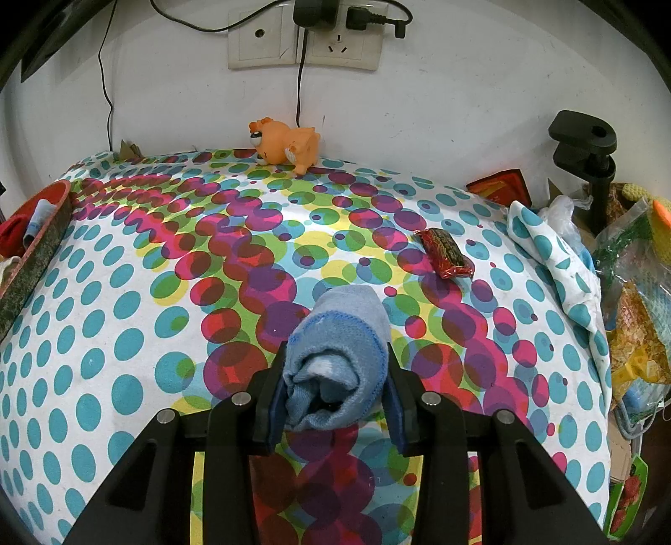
Input: What is the Euclidean distance between the spot at pixel 170,150 and the spot at pixel 472,232?
(1) 357 mm
(2) 75 mm
(3) 164 mm
(4) 776 mm
Output: 1
Input: Depth estimate for the spot at pixel 527,363, please.
(1) 132 mm
(2) 193 mm
(3) 412 mm
(4) 282 mm
Output: 1
Input: I'm trying to tell which is farther from the camera, the spot at pixel 250,173 or the spot at pixel 546,342.
(1) the spot at pixel 250,173
(2) the spot at pixel 546,342
Output: 1
Input: Camera-to-spot at pixel 170,150 range?
(1) 367 mm
(2) 242 mm
Output: 2
Input: From the camera, how far is the spot at pixel 472,232?
(1) 406 mm
(2) 216 mm
(3) 61 mm
(4) 115 mm
Output: 2
Input: Distance of the spot at pixel 396,281 from camera < 76 mm?
(1) Yes
(2) No
Output: 2
Input: What's the distance from my viewpoint to the spot at pixel 212,395?
(1) 111 mm
(2) 39 mm
(3) 23 mm
(4) 66 mm
Output: 1
